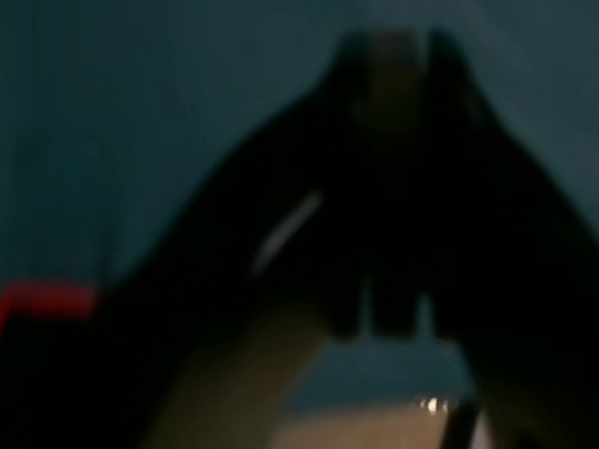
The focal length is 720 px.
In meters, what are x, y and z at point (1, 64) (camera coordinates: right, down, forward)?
(-0.095, -0.052, 0.242)

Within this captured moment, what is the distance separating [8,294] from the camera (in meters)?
0.24

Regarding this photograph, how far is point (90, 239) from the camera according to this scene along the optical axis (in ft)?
0.80

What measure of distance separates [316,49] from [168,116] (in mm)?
53

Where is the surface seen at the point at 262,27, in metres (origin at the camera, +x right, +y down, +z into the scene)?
(-0.012, -0.066, 0.239)

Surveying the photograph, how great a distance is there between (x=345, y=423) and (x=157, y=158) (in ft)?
0.36

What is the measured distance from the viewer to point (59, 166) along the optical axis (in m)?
0.24

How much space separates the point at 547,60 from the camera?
237 mm

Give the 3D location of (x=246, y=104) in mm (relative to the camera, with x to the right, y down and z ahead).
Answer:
(-17, -40, 240)

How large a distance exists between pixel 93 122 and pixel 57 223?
0.112 ft

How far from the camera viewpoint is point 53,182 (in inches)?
9.59

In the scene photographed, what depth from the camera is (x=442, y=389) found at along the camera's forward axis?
244 mm

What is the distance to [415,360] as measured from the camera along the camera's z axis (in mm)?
243

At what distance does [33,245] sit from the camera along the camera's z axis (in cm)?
24.5

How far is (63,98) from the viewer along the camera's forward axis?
242 millimetres
